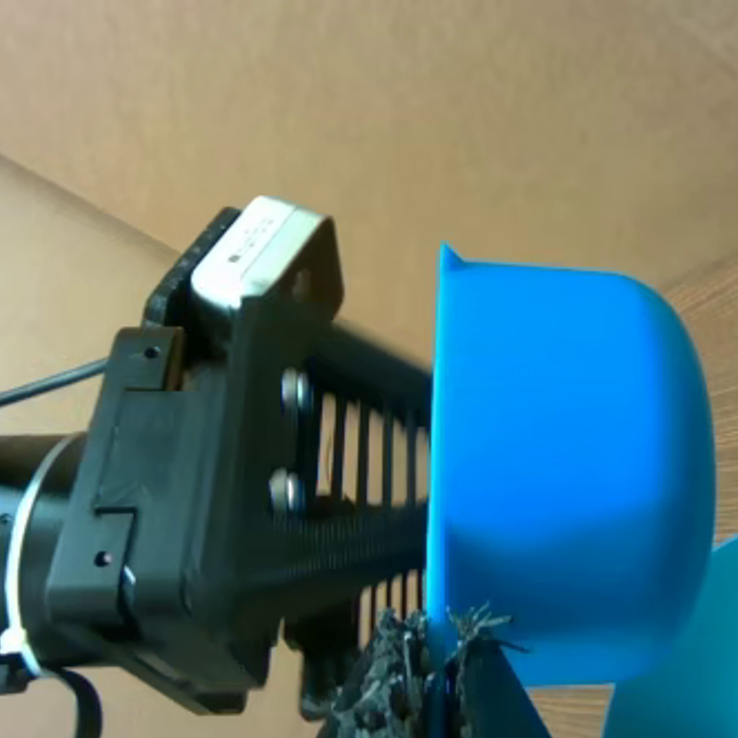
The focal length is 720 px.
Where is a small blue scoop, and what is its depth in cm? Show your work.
Location: (574, 441)
Opposite edges: (432, 464), (712, 476)
Span in the image = sqrt((712 - 432)^2 + (476 - 464)^2) = 280 px
True span ≈ 4.1 cm
Depth = focal length * true span / span in the image = 720 * 4.1 / 280 = 10.5 cm
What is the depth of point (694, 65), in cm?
40.2
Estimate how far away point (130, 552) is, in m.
0.13
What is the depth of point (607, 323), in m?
0.11
